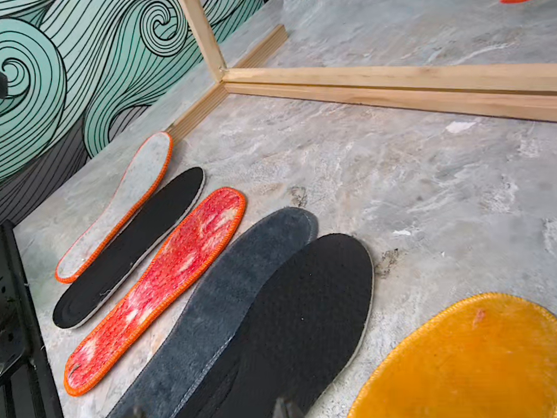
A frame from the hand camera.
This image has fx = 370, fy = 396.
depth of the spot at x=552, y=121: 313mm
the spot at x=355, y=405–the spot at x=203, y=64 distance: 709mm
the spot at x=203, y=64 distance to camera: 775mm
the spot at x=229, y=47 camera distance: 765mm
